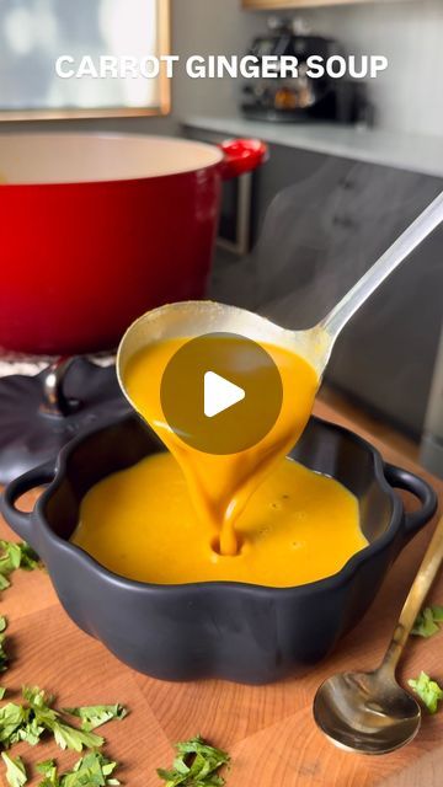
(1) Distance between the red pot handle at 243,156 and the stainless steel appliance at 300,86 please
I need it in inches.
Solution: 60.2 inches
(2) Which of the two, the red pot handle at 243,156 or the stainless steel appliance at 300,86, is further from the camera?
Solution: the stainless steel appliance
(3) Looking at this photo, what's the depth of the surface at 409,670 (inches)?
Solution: 30.4 inches
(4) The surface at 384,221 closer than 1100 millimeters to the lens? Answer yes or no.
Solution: no
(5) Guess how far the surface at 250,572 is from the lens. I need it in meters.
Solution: 0.802 meters
